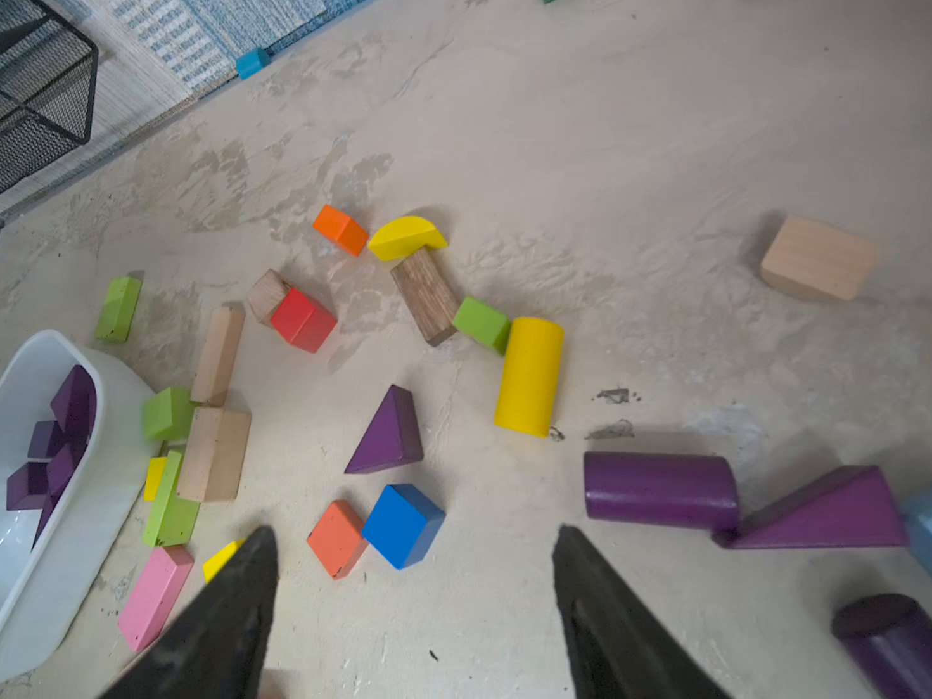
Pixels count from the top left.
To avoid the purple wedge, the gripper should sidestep right.
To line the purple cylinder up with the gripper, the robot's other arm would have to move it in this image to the left.
